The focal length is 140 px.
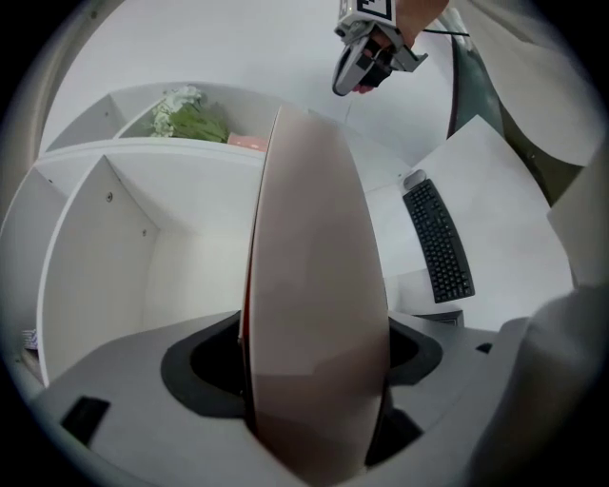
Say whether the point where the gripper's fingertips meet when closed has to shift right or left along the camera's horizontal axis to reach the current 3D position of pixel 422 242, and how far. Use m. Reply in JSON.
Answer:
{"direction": "right", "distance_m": 0.417}

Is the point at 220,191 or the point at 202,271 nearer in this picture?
the point at 220,191

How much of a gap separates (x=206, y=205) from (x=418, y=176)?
0.692 m

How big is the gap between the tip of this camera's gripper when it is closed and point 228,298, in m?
0.263

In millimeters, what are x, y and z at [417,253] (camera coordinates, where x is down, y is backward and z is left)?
(46, -452, -412)

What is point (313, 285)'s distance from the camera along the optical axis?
57 millimetres

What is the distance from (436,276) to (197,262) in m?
0.699

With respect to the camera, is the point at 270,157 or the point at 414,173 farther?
the point at 414,173

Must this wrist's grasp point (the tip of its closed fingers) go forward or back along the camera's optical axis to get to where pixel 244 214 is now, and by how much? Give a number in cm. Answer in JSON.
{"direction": "forward", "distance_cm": 13.7}

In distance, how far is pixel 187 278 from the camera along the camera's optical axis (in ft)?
0.855

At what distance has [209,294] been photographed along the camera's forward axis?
271 mm

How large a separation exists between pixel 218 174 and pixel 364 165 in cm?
51.6

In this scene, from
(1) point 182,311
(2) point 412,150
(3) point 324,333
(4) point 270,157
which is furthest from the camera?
(2) point 412,150

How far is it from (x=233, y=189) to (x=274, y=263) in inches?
7.19

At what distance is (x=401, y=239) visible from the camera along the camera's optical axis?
50.3 cm

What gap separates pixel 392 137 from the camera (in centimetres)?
38.3

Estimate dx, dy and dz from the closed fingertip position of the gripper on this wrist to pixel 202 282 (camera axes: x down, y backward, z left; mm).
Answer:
(40, -162, 238)

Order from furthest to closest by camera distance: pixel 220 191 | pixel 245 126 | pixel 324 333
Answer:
pixel 245 126
pixel 220 191
pixel 324 333

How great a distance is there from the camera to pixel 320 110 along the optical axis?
1.037 ft

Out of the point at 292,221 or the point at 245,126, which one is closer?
the point at 292,221

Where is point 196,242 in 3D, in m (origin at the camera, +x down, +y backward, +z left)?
(0.002, -0.292, 0.259)

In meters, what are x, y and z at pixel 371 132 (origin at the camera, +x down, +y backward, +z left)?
(-0.349, -0.373, -0.211)

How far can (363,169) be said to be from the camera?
0.512 metres

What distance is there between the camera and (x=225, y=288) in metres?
0.291

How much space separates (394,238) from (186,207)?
64.6cm

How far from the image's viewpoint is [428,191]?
1.372 feet

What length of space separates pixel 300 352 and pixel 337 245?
4.8cm
